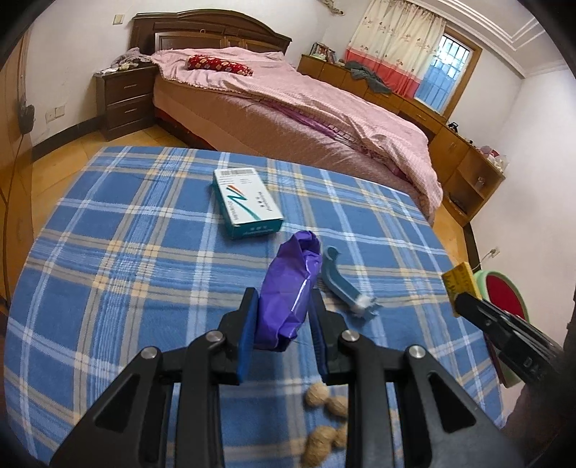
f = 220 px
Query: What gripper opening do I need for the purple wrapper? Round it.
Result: Around 1 inch.
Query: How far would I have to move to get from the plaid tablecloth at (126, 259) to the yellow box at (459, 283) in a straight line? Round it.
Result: Around 11 inches.
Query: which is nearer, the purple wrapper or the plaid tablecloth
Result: The purple wrapper.
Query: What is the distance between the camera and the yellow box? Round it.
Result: Around 5 inches.
